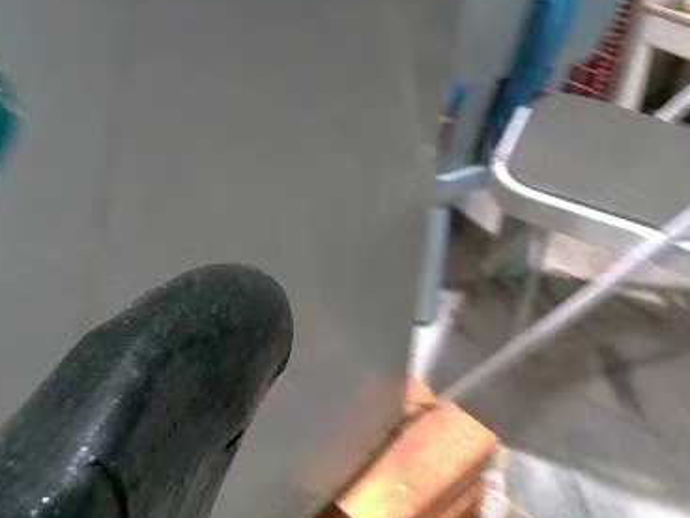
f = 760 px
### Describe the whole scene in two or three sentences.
A dark, rounded gripper finger reaches in from the lower left in front of a large, plain grey surface. Past the edge of that surface are a grey seat with a pale frame, something bright blue and an orange-brown block-like object. The view is tilted and somewhat blurry, and a bit of teal shows at the left edge.

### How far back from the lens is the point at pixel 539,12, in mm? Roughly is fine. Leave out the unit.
1039

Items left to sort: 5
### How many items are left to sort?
5 items

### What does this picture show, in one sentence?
A dark gripper finger in front of a broad grey surface, with a grey seat and an orange-brown block-like object to the right.

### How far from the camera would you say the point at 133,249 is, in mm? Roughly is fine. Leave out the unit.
436

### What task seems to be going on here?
Unclear; no object is visibly being handled

